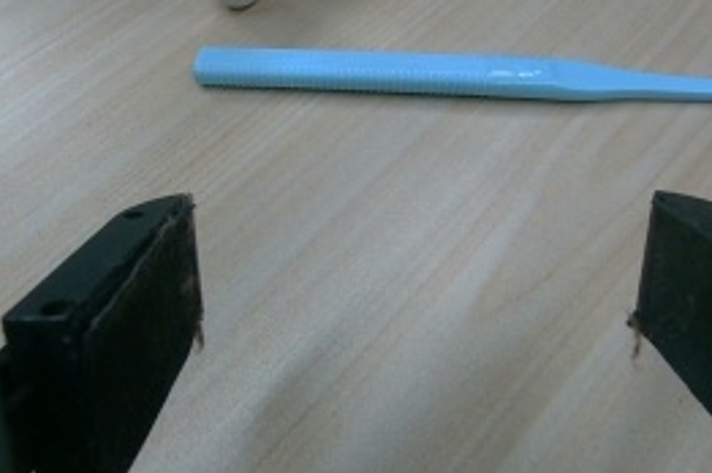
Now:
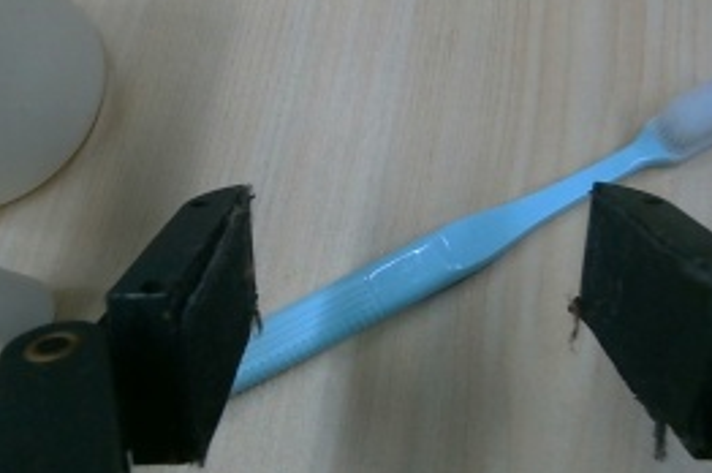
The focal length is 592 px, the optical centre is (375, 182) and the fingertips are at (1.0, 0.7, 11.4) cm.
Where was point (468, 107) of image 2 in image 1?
[623, 14]
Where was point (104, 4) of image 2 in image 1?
out of view
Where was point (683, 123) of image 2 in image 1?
out of view
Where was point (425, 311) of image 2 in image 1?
[517, 110]
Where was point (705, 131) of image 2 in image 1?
out of view
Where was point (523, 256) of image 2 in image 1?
[613, 112]
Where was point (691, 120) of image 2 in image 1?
out of view
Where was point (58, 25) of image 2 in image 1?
out of view
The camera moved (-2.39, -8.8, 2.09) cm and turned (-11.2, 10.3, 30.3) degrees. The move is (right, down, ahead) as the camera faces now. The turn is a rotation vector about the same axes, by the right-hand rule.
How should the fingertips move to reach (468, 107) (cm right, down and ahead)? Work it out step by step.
Same point in image 1: (623, 14)
Lens distortion: small
With the camera's turn undone = (623, 14) rotated by (11.2, -10.3, -30.3) degrees = (374, -188)
Parallax in y = -188 − 107 = -295 px
Pixels from centre = -188 − 182 = -370 px
Depth = (focal length × move down − pixels from centre × move ahead) / parallax = (592 × (-8.8) − (-370) × 2.09) / (-295) = (-5209.6 − (-773.3)) / (-295) = -4436.3 / (-295) = 15.0 cm
Right of the camera = (x − centre x) × depth / focal length = (468 − 375) × 15.0 / 592 = 2.4 cm
Down from the camera = (y − centre y) × depth / focal length = (107 − 182) × 15.0 / 592 = -1.9 cm
From the fingertips = (right, down, depth) − fingertips = (2.4, -1.9, 15.0) − (1.0, 0.7, 11.4) = (1.4, -2.6, 3.6) cm
Between the fingers? no
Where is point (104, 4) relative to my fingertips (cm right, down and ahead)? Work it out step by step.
Same point in image 1: out of view, so can't triangulate
Estimated depth ≈ 17.6 cm
Right of the camera = (x − centre x) × depth / focal length = (104 − 375) × 17.6 / 592 = -8.1 cm
Down from the camera = (y − centre y) × depth / focal length = (4 − 182) × 17.6 / 592 = -5.3 cm
From the fingertips = (right, down, depth) − fingertips = (-8.1, -5.3, 17.6) − (1.0, 0.7, 11.4) = (-9.1, -6.0, 6.2) cm
Between the fingers? no
